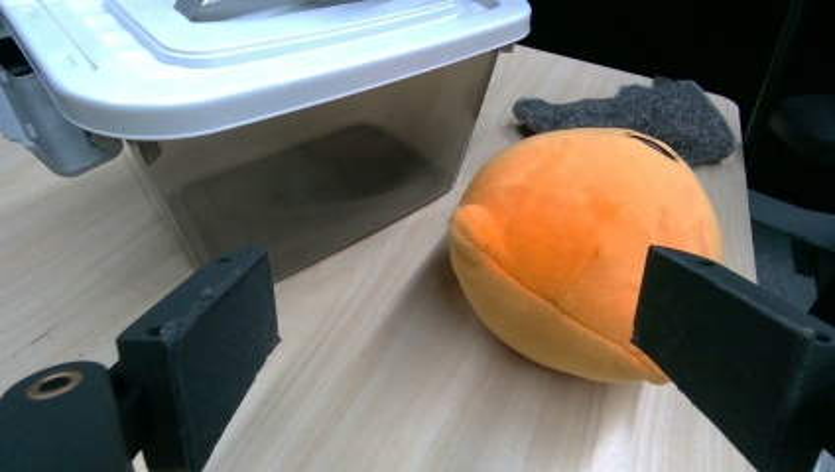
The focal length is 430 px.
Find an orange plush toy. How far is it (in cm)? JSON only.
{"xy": [591, 236], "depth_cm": 17.0}
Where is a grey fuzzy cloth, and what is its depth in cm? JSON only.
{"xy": [639, 105], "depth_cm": 39.9}
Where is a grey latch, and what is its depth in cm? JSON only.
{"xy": [38, 126], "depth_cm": 15.8}
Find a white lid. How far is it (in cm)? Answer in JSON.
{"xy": [296, 59], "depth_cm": 17.2}
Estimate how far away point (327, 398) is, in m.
0.206
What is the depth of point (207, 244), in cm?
21.3
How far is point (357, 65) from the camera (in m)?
0.179
